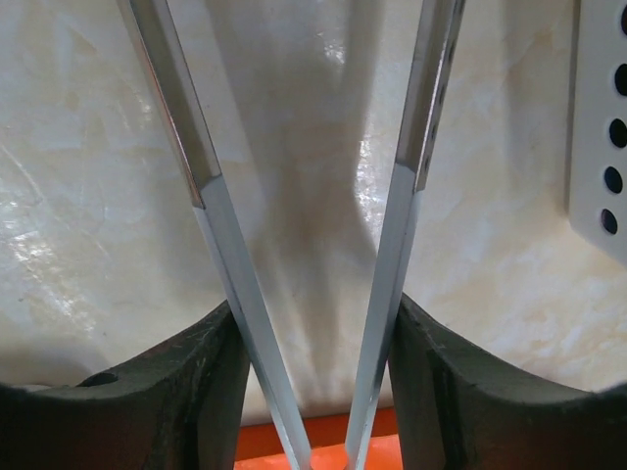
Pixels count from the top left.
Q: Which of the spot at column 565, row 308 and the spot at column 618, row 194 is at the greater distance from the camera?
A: spot at column 565, row 308
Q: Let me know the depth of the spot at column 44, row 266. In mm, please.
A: 135
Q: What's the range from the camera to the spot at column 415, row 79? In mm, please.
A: 121
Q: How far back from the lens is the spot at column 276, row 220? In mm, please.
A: 139
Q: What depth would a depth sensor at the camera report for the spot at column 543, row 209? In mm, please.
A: 153
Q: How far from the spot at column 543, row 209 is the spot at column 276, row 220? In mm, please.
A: 98
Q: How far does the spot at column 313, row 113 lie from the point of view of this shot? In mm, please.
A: 124
